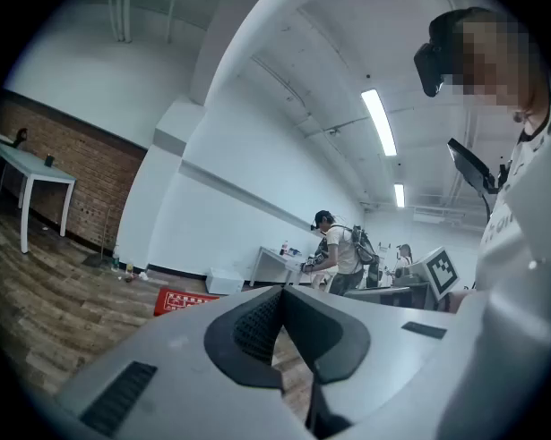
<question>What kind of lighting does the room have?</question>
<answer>Bright, cool light from ceiling fixtures</answer>
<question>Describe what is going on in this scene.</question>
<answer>A wide-angle view past a gripper's dark jaws shows a large room with white walls, a brick section and a wood-look floor. A person wearing a headset stands close by on the right, and farther back someone with a cap and backpack leans toward a white table. A few small items lie on the floor near the wall on the left.</answer>
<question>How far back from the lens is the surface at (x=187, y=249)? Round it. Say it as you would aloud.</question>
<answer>five feet</answer>
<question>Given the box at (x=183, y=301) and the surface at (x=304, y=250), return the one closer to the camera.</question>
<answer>the box at (x=183, y=301)</answer>
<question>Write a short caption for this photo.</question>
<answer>Gripper's view of people working in a large room</answer>
